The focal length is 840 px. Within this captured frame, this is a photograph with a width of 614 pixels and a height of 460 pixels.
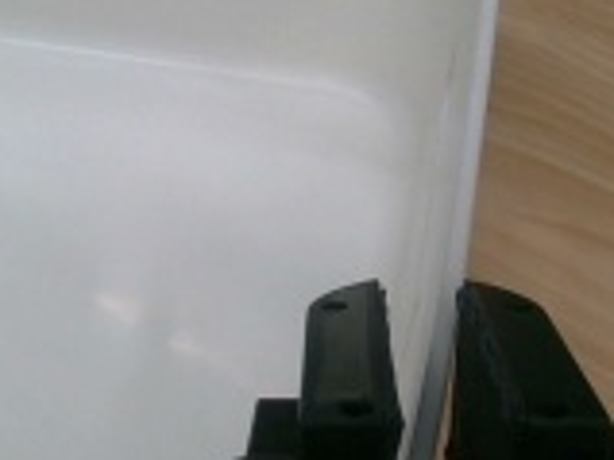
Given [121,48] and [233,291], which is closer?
[233,291]

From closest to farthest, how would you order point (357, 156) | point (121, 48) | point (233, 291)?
point (233, 291)
point (357, 156)
point (121, 48)

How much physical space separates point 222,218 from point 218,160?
0.020 m

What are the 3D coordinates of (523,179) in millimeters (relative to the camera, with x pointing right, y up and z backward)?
(63, 14, -243)

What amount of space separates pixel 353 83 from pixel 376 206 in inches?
1.66

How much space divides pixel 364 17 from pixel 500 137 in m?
0.054

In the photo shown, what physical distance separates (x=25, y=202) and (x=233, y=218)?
0.185 ft

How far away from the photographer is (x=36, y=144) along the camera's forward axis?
0.795ft

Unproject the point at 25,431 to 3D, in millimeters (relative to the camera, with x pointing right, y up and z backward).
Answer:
(-64, -46, -189)

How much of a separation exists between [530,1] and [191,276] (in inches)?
6.19

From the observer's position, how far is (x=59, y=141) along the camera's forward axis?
0.797 feet

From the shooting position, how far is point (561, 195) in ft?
0.787

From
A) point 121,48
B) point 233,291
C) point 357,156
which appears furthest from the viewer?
point 121,48

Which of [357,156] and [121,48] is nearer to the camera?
[357,156]

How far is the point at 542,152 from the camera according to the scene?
249 millimetres

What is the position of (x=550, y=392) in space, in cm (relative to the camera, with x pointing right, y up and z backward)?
(2.3, -1.6, -7.8)

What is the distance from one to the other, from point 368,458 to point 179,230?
0.155m

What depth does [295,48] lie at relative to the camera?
24.9 centimetres

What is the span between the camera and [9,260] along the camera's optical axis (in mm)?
218

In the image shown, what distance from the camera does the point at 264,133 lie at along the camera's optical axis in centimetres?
24.4

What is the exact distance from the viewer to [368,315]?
0.098 metres

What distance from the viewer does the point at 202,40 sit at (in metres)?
0.255

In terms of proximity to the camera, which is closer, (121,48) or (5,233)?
(5,233)
